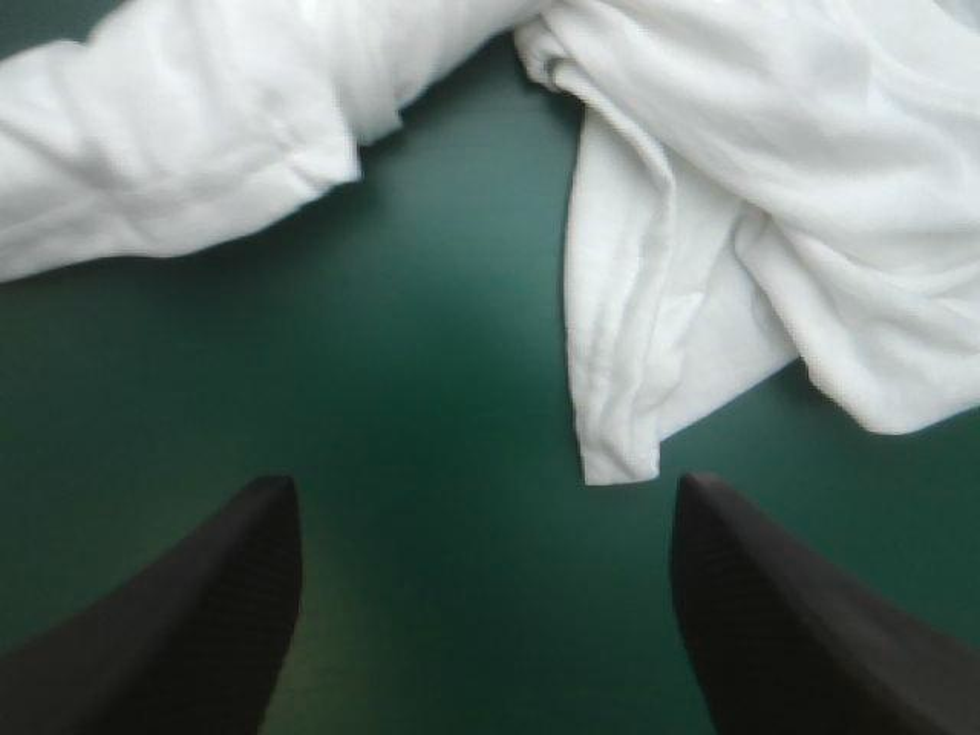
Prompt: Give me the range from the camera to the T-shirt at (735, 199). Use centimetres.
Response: It's roughly 22.9 cm from the lens.

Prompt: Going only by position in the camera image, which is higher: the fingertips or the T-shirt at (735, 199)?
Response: In the camera image, the T-shirt at (735, 199) appears higher than the fingertips.

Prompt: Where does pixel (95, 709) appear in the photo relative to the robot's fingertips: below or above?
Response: Pixel (95, 709) appears below the robot's fingertips in the photo.

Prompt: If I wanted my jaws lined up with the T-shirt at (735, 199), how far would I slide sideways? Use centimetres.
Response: Looks like 7.5 cm to the right.

